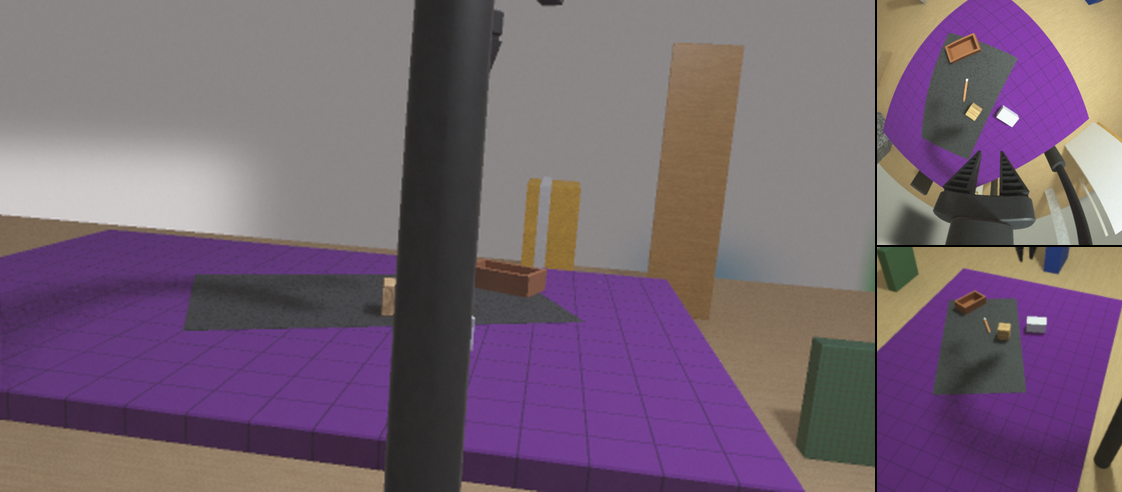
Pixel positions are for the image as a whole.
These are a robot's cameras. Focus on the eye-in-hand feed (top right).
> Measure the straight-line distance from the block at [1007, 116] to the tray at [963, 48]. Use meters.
Just about 0.294 meters.
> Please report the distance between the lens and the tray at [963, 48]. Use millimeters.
It's roughly 317 millimeters from the lens.
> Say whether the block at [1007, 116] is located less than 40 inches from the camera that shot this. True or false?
True.
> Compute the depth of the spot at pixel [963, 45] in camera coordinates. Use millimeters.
The spot at pixel [963, 45] sits about 313 millimeters away.
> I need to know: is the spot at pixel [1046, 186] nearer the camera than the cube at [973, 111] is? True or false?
False.
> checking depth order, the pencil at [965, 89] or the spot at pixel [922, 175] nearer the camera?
It's the pencil at [965, 89].
